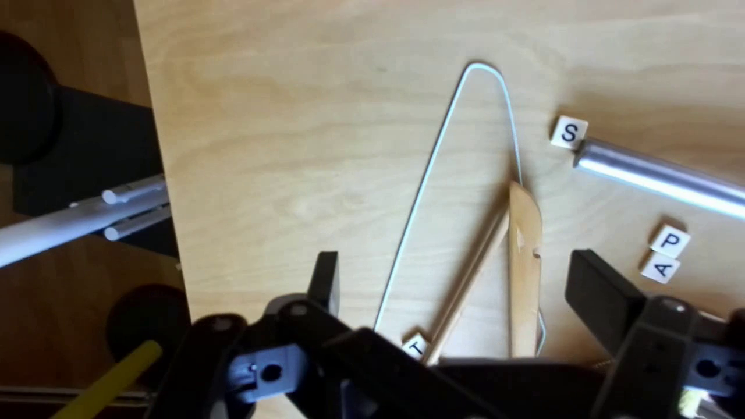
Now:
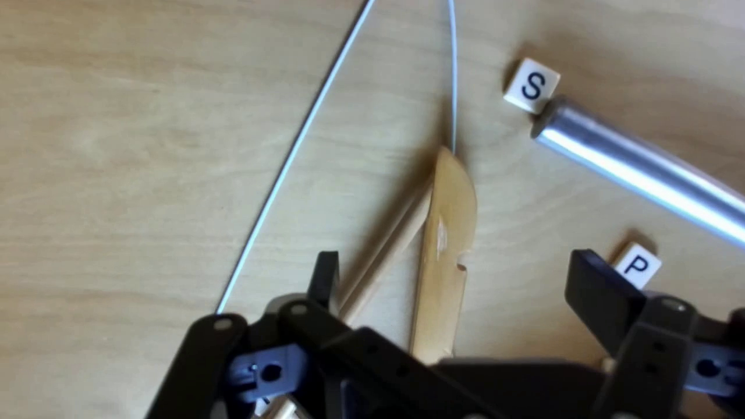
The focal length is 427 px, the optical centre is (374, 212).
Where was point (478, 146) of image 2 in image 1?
[538, 175]
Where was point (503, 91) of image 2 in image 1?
[549, 138]
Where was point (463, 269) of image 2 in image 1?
[538, 257]
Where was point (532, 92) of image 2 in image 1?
[569, 136]
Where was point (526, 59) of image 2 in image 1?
[561, 116]
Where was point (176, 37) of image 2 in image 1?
[344, 143]
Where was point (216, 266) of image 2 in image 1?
[380, 271]
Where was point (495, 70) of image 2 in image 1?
[542, 126]
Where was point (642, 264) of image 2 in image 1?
[674, 239]
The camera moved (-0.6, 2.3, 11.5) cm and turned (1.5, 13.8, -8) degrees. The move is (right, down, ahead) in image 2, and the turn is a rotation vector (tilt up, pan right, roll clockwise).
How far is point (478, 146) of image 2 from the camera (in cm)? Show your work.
In image 1: (538, 175)
Lens distortion: small
Without the rotation = (538, 175) rotated by (-1.5, -13.8, 8) degrees = (431, 203)
Parallax in y = 203 − 146 = 57 px
Pixels from centre = 203 − 212 = -9 px
Depth = (focal length × move down − pixels from centre × move ahead) ÷ parallax = (427 × 2.3 − (-9) × 11.5) ÷ 57 = (982.1 − (-103.5)) ÷ 57 = 1085.6 ÷ 57 = 19.0 cm
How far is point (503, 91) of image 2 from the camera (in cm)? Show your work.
In image 1: (549, 138)
Lens distortion: small
Without the rotation = (549, 138) rotated by (-1.5, -13.8, 8) degrees = (445, 170)
Parallax in y = 170 − 91 = 79 px
Pixels from centre = 170 − 212 = -42 px
Depth = (focal length × move down − pixels from centre × move ahead) ÷ parallax = (427 × 2.3 − (-42) × 11.5) ÷ 79 = (982.1 − (-483)) ÷ 79 = 1465.1 ÷ 79 = 18.5 cm
